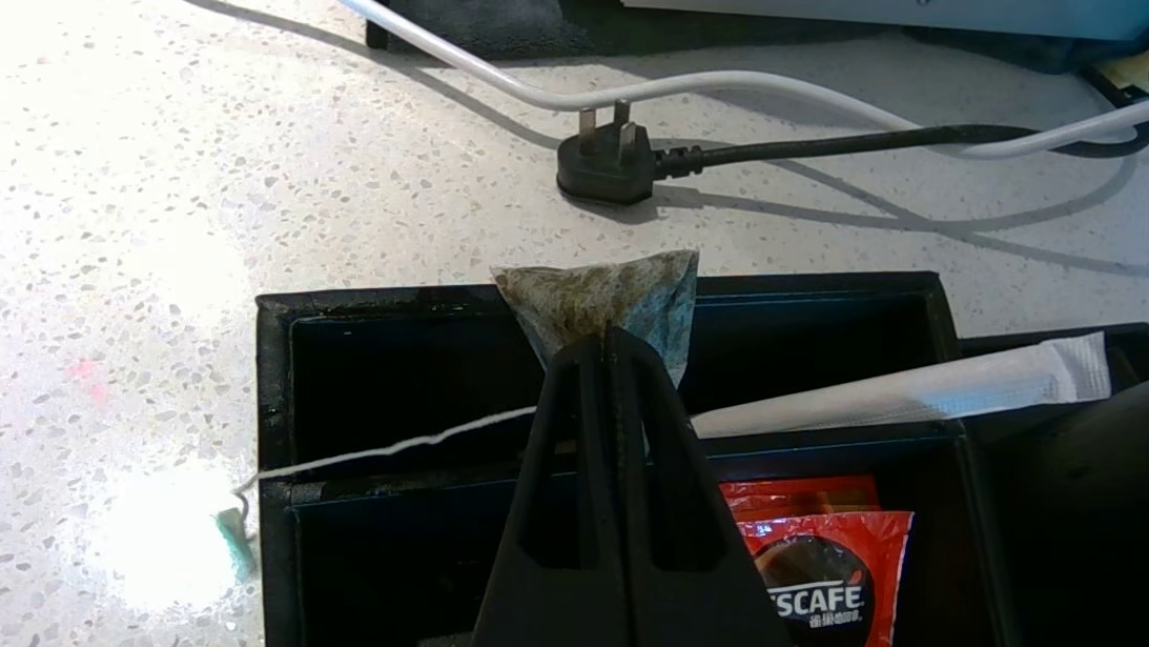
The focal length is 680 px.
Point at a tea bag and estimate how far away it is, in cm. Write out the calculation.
Pixel: (608, 299)
Endpoints: (515, 317), (692, 317)
Apparent span = 692 - 515 = 177 px
True span: about 3.7 cm
Depth = focal length * true span / apparent span = 680 * 3.7 / 177 = 14.2 cm
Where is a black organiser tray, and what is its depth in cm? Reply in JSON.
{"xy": [278, 422], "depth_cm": 13.9}
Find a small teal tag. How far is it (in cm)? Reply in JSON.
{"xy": [233, 531], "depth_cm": 20.6}
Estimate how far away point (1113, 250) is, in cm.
33.0
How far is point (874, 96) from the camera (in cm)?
33.7
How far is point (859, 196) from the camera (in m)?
0.314
